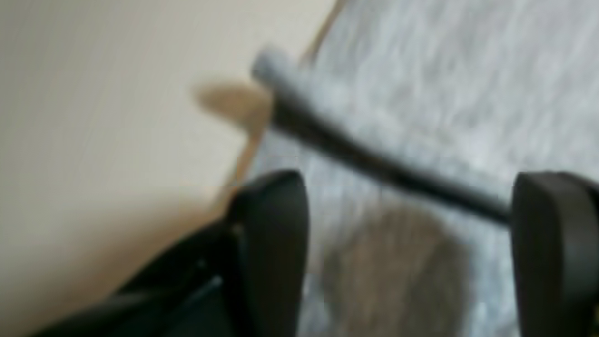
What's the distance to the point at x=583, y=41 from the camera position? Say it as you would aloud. one hundred fifty-eight millimetres
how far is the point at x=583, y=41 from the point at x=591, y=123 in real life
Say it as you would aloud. thirty-four millimetres
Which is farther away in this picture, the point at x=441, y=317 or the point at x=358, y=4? the point at x=358, y=4
